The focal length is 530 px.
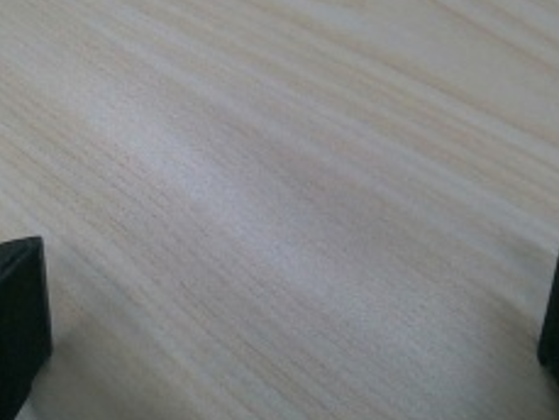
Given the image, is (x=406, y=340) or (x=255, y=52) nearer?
(x=406, y=340)

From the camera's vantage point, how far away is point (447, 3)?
0.144 m

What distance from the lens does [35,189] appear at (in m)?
0.111

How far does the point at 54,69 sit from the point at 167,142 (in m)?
0.036

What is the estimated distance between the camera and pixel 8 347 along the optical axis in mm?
66

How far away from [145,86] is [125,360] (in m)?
0.065

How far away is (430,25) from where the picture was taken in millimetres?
140

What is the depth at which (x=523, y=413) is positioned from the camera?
9.6 cm

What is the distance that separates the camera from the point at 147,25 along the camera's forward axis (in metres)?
0.135

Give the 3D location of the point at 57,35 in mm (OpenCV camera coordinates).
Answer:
(-57, -45, 132)

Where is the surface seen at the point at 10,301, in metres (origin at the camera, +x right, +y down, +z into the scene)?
(-0.035, 0.012, 0.067)

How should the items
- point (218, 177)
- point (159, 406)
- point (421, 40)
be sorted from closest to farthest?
point (159, 406), point (218, 177), point (421, 40)

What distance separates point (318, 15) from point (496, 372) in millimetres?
95

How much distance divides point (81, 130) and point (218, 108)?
3.2cm

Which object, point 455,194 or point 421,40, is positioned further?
point 421,40

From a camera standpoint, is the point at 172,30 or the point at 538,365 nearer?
the point at 538,365

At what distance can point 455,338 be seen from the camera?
10.2cm

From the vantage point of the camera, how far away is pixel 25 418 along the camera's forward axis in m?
0.090

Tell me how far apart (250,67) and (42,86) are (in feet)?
0.165

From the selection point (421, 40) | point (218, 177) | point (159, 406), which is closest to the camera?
point (159, 406)

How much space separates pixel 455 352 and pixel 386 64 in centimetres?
7.1

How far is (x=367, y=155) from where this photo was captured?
12.0cm

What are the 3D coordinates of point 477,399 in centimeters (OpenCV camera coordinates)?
(3.5, 3.4, 9.7)
